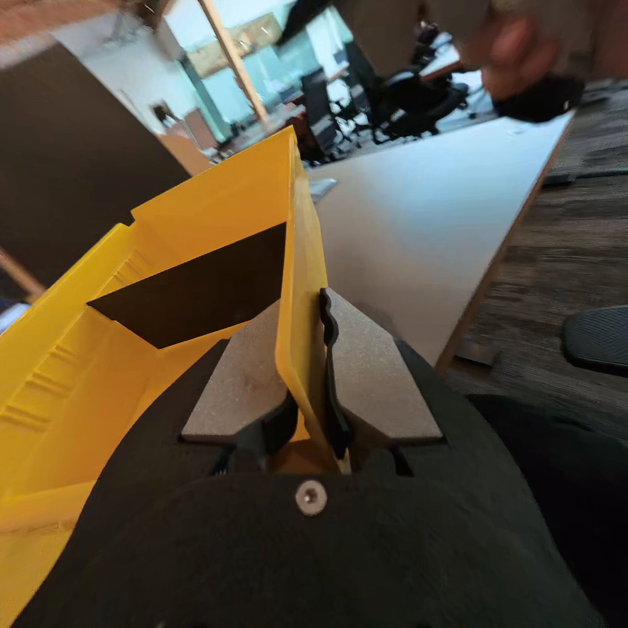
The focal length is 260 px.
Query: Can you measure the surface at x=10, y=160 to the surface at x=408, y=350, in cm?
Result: 63.4
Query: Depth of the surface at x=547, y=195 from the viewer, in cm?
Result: 140.6
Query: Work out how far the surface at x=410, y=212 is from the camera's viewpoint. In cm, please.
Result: 44.1
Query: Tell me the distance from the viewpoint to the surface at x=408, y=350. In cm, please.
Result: 9.1
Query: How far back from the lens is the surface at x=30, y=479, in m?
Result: 0.157
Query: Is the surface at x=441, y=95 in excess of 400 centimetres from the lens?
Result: No
